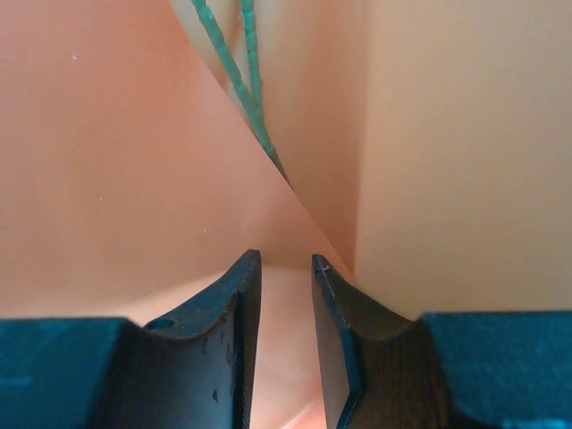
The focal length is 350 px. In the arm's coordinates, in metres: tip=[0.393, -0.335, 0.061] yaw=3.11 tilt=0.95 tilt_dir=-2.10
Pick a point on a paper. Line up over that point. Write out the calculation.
Paper: at (107, 161)
Spot straight below the gripper: (267, 254)
Offset right in the image ≈ -0.062 m
Offset up in the image ≈ 0.042 m
Image right, in the arm's axes = (cos(yaw), sin(yaw)) = (cos(3.11), sin(3.11)) = (-1.000, 0.032)
Image up, in the arm's axes = (-sin(yaw), cos(yaw)) = (-0.032, -1.000)
Move = offset right * image right + offset up * image up = -0.062 * (-1.000, 0.032) + 0.042 * (-0.032, -1.000) = (0.061, -0.044) m
Target = tip + move = (0.393, -0.335) + (0.061, -0.044) = (0.454, -0.379) m
Length of the move = sqrt(0.061^2 + (-0.044)^2) = 0.075 m
Lined up before moving (within 0.02 m)? 0.075 >= 0.02, so no
